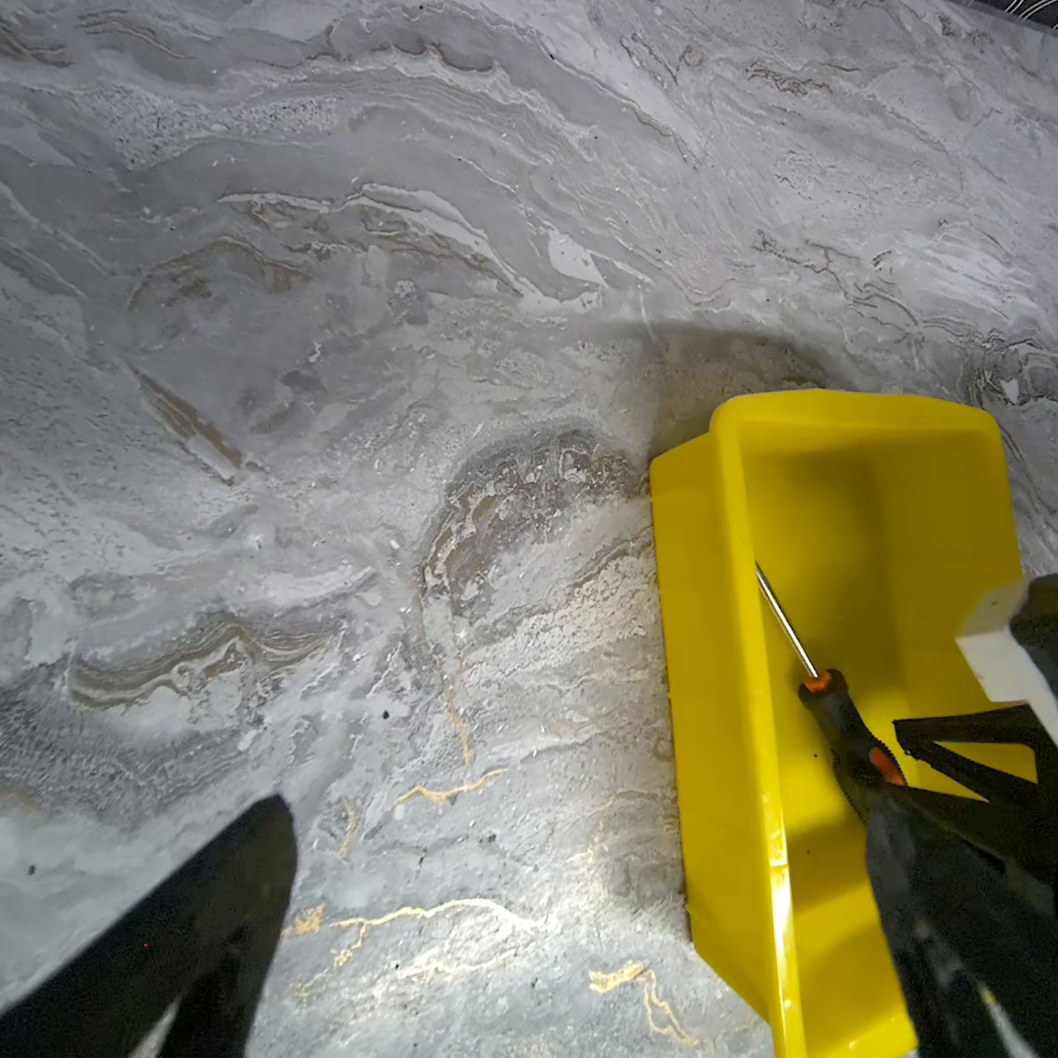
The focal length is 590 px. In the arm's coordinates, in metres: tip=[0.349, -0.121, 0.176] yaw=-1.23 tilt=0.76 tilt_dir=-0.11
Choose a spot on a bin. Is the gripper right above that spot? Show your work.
Bin: pixel (706, 642)
Going straight down, the gripper lands at: (428, 714)
Error right in the picture ≈ 0.109 m
Error up in the picture ≈ 0.026 m
Picture right, in the arm's axes = (cos(yaw), sin(yaw)) = (cos(-1.23), sin(-1.23)) = (0.334, -0.942)
Picture up, in the arm's axes = (-sin(yaw), cos(yaw)) = (0.942, 0.334)
Move = error right × picture right + error up × picture up = 0.109 × (0.334, -0.942) + 0.026 × (0.942, 0.334) = (0.061, -0.094) m
Target = tip + move = (0.349, -0.121) + (0.061, -0.094) = (0.410, -0.215) m
Length of the move = √(0.061² + (-0.094)²) = 0.112 m
Lined up (within 0.02 m)? 0.112 ≥ 0.02, so no
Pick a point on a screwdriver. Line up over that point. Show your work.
Screwdriver: pixel (838, 724)
Going straight down, the gripper lands at: (428, 714)
Error right in the picture ≈ 0.204 m
Error up in the picture ≈ -0.014 m
Picture right, in the arm's axes = (cos(yaw), sin(yaw)) = (cos(-1.23), sin(-1.23)) = (0.334, -0.942)
Picture up, in the arm's axes = (-sin(yaw), cos(yaw)) = (0.942, 0.334)
Move = error right × picture right + error up × picture up = 0.204 × (0.334, -0.942) + (-0.014) × (0.942, 0.334) = (0.055, -0.197) m
Target = tip + move = (0.349, -0.121) + (0.055, -0.197) = (0.404, -0.318) m
Length of the move = √(0.055² + (-0.197)²) = 0.205 m
Lined up before moving (within 0.02 m)? 0.205 ≥ 0.02, so no
